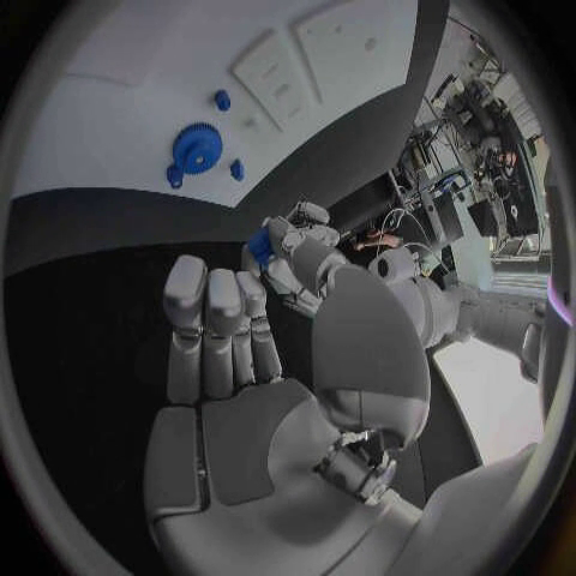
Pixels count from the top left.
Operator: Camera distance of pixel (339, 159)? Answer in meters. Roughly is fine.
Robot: 0.33
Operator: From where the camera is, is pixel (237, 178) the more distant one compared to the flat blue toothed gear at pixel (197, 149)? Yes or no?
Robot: yes
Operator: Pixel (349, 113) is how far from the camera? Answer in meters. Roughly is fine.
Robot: 0.20
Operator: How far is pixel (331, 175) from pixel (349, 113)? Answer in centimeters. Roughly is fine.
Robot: 20
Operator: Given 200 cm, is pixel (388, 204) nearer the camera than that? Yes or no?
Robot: yes
